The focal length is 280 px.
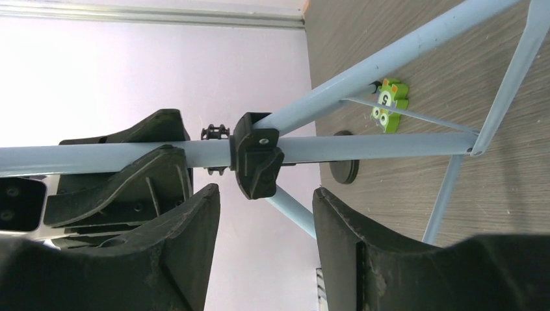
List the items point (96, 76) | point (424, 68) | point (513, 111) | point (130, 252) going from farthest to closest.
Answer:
1. point (96, 76)
2. point (424, 68)
3. point (513, 111)
4. point (130, 252)

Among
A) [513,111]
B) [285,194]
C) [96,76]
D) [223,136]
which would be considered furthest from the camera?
[96,76]

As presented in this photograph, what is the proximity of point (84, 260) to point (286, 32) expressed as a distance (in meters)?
0.904

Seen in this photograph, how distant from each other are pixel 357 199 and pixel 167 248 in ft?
1.658

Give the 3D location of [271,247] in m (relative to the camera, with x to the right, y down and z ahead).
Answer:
(-0.010, 0.249, 0.754)

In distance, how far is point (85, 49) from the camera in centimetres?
72.5

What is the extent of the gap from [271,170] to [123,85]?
27.76 inches

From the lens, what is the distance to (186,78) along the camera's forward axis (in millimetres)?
770

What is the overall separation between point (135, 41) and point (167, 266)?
840 mm

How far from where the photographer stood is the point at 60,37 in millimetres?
717

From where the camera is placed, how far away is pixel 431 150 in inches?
8.95

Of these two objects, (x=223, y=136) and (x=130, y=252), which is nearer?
(x=130, y=252)

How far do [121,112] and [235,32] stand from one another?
1.273 ft

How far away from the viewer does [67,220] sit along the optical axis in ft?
0.616

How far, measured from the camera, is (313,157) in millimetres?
207

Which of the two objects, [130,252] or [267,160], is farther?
[267,160]

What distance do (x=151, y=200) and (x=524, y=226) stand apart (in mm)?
315

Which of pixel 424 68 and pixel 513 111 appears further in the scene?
pixel 424 68

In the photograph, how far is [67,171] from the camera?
180mm

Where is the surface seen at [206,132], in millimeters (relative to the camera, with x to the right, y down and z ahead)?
(-135, -45, 552)

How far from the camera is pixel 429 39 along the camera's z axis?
14.4 cm

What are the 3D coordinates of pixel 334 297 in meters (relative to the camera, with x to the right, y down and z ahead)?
(0.021, 0.052, 0.101)

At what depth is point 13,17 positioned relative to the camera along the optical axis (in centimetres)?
70.1
